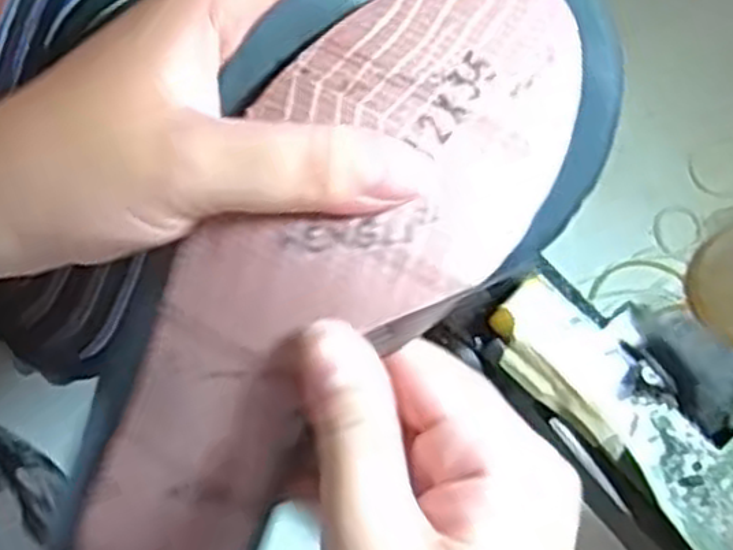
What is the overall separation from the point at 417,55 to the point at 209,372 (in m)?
0.103

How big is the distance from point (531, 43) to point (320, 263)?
80mm

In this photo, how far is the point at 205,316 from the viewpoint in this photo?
0.849 feet

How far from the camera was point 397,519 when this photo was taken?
0.738 feet

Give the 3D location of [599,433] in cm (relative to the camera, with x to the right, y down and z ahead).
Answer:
(7.2, 5.0, 30.5)

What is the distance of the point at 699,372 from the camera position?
0.295 meters

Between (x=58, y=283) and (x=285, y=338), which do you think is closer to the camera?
(x=285, y=338)

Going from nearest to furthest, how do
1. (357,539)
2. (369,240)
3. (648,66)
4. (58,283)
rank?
(357,539) < (369,240) < (58,283) < (648,66)

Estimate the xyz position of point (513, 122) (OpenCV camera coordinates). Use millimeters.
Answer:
(38, -39, 249)

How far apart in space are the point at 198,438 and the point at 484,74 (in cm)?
12.9

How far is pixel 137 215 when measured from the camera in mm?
236

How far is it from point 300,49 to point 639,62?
340 mm

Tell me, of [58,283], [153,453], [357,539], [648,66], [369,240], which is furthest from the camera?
[648,66]

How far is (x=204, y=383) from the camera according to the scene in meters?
0.265

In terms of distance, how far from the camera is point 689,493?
299 mm

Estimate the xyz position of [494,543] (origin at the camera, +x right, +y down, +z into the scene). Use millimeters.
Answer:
(29, 62, 222)

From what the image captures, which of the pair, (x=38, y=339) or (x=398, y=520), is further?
(x=38, y=339)

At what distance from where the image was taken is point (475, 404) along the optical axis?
0.240 metres

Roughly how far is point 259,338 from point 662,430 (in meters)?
0.132

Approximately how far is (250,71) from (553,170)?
0.273 ft

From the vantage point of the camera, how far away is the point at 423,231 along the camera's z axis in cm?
24.6

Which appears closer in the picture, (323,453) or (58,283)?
(323,453)

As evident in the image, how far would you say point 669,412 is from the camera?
11.98 inches
